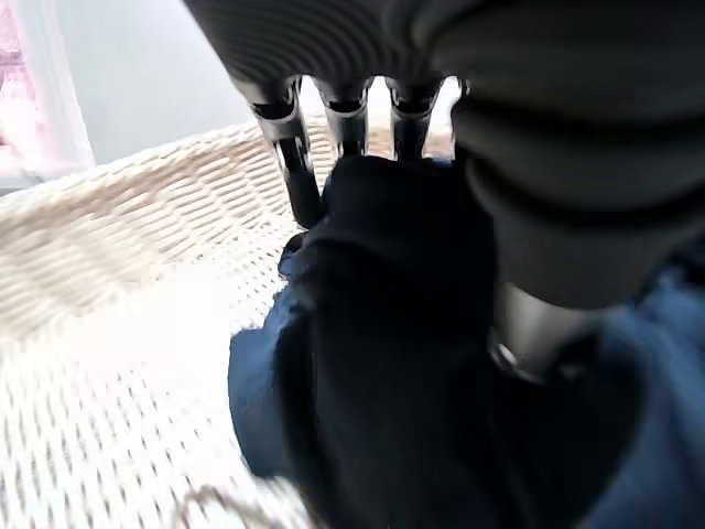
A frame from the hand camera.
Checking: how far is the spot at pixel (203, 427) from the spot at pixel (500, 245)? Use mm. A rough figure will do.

175 mm

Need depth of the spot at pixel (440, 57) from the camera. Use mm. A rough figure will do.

55 mm

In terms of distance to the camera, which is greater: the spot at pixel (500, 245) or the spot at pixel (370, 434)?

the spot at pixel (370, 434)

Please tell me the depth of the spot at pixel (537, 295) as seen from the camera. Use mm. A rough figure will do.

69 mm

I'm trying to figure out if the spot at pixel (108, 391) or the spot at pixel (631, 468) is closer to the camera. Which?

the spot at pixel (631, 468)

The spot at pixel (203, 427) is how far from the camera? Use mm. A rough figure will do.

178 mm

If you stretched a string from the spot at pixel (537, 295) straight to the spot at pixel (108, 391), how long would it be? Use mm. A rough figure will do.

219 mm

